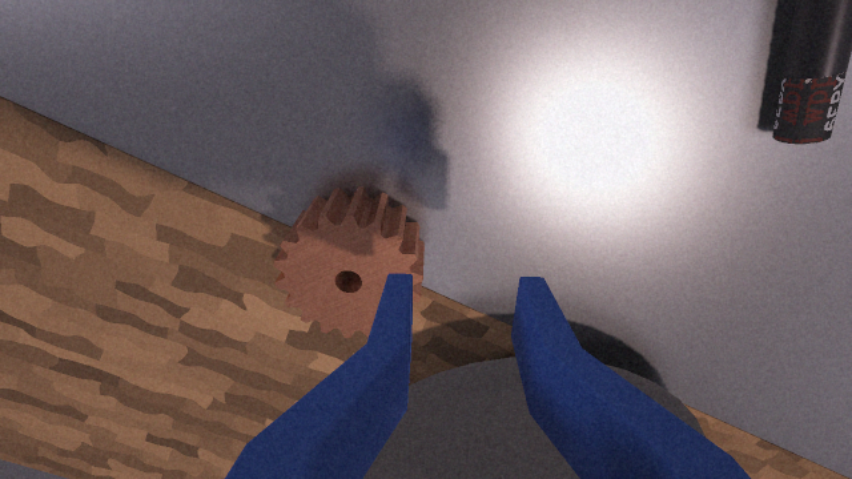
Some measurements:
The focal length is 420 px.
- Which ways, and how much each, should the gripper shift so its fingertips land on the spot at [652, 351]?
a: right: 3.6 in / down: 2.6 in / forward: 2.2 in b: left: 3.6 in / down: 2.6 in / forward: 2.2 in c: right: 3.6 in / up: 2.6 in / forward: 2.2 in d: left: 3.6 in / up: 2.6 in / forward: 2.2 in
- a
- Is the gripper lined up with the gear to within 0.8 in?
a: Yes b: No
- b
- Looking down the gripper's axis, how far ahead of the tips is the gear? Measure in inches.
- 1.2 in
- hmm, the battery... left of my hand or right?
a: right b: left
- a
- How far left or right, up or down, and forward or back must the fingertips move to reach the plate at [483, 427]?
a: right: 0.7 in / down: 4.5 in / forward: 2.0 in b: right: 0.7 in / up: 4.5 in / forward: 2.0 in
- a
